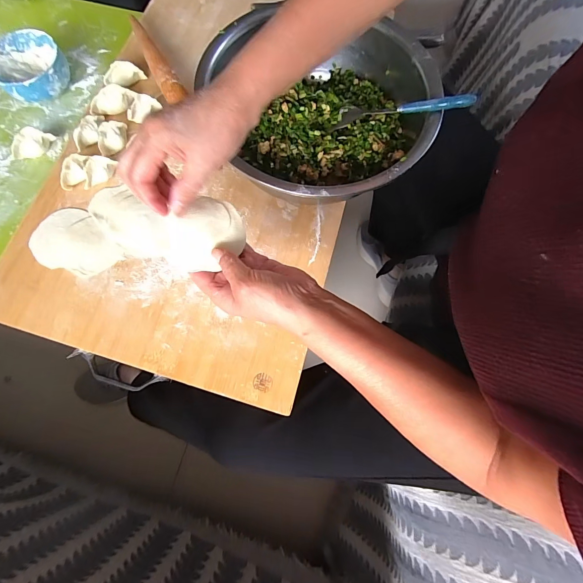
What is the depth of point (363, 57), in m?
0.370
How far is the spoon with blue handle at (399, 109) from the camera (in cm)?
37.5
